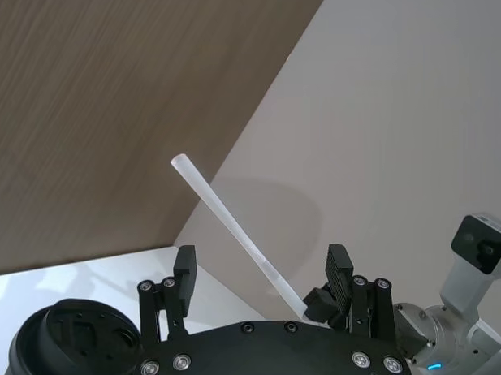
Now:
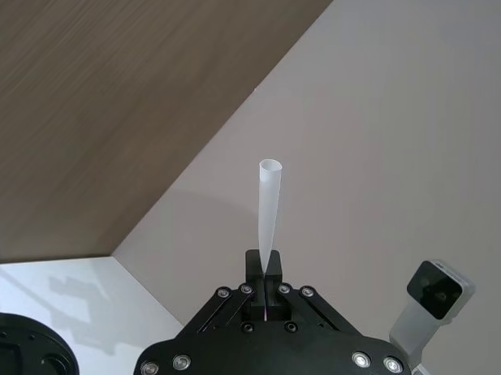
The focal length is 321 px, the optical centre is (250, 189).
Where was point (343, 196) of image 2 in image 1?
[389, 158]
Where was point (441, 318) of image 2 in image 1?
[490, 273]
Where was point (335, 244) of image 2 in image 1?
[386, 209]
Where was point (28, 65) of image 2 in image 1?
[68, 90]
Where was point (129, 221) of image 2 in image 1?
[184, 211]
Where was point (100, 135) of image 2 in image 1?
[141, 139]
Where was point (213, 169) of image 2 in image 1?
[254, 151]
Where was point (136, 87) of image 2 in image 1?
[164, 88]
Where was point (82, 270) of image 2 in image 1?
[149, 260]
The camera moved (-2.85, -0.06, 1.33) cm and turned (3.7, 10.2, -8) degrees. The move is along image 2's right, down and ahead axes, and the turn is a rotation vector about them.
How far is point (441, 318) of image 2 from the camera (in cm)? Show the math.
In image 1: (490, 273)
Lens distortion: small
Without the rotation = (490, 273) rotated by (-3.7, -10.2, 8) degrees = (401, 312)
Parallax in x = 401 - 441 = -40 px
Pixels from centre = 401 - 250 = 151 px
Depth = (focal length * move right - pixels from centre * move ahead) / parallax = (321 * (-2.85) - 151 * 1.33) / (-40) = (-914.85 - 200.83) / (-40) = -1115.68 / (-40) = 27.9 cm
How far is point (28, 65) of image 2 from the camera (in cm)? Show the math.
In image 1: (68, 90)
Lens distortion: small
Without the rotation = (68, 90) rotated by (-3.7, -10.2, 8) degrees = (5, 71)
Parallax in x = 5 - 28 = -23 px
Pixels from centre = 5 - 250 = -245 px
Depth = (focal length * move right - pixels from centre * move ahead) / parallax = (321 * (-2.85) - (-245) * 1.33) / (-23) = (-914.85 - (-325.85)) / (-23) = -589 / (-23) = 25.6 cm
